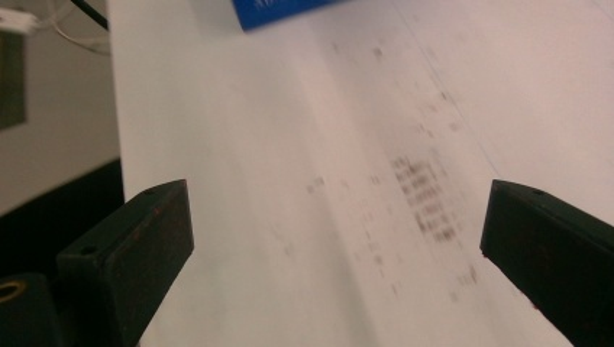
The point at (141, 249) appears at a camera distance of 0.068 m.
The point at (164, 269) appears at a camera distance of 0.078 m.
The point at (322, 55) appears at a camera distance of 0.309 m.
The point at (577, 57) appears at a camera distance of 0.287 m.
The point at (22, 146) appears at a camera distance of 1.073 m.
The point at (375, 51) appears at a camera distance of 0.306 m.
